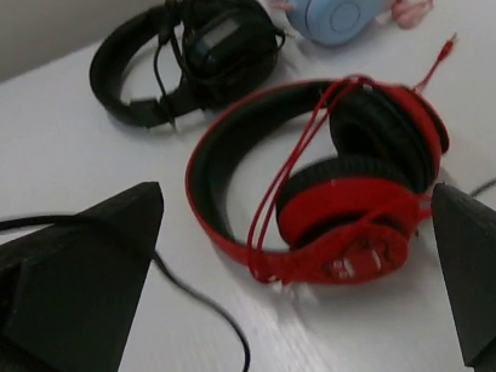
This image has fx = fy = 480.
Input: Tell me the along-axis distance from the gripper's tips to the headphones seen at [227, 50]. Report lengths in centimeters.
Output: ~23 centimeters
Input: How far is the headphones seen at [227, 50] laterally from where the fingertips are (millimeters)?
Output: 68 millimeters to the left
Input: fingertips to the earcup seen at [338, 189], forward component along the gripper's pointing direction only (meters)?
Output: ~0.06 meters
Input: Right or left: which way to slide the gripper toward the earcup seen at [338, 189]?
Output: right
